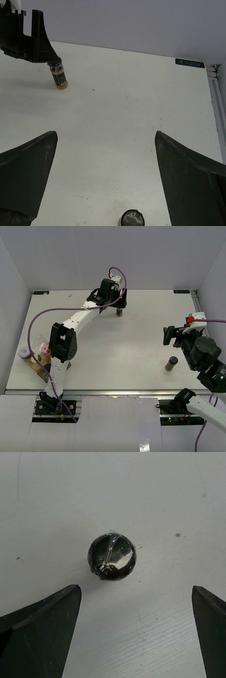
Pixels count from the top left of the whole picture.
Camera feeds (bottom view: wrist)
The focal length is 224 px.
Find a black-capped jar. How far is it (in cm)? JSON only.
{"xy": [111, 557], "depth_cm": 18.7}
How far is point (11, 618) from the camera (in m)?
0.088
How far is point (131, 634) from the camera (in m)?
0.290
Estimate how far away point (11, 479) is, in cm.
27.7
